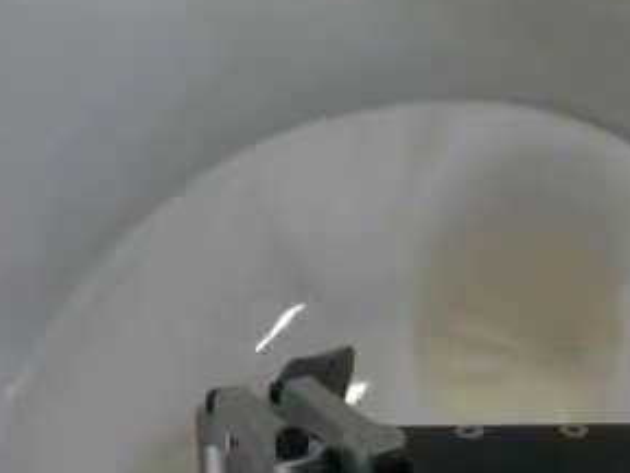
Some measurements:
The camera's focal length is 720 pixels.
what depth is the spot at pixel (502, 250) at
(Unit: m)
Roughly 0.264m from the viewpoint.
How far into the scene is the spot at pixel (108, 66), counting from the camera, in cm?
The camera is 26.0cm from the spot at pixel (108, 66).
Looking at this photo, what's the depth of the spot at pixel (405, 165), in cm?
About 25.0cm.
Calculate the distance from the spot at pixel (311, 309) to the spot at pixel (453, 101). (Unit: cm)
I get 9.3cm.
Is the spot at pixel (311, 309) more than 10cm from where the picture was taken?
yes
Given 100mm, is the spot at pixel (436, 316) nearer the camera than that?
no
